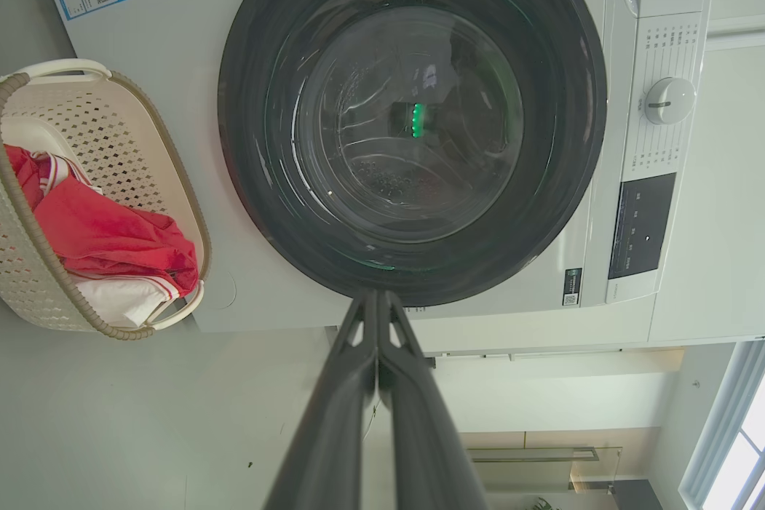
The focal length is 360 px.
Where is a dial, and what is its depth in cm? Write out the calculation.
Position in the image: (670, 96)
Endpoints: (645, 100), (695, 100)
Size in pixels = 695 - 645 = 50 px
True size: about 5.2 cm
Distance from the camera = focal length * true size / size in pixels = 360 * 5.2 / 50 = 37.4 cm
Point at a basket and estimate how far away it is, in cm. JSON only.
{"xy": [81, 118], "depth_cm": 42.4}
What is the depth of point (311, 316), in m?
0.575
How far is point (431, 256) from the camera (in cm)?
48.2
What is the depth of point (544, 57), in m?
0.381
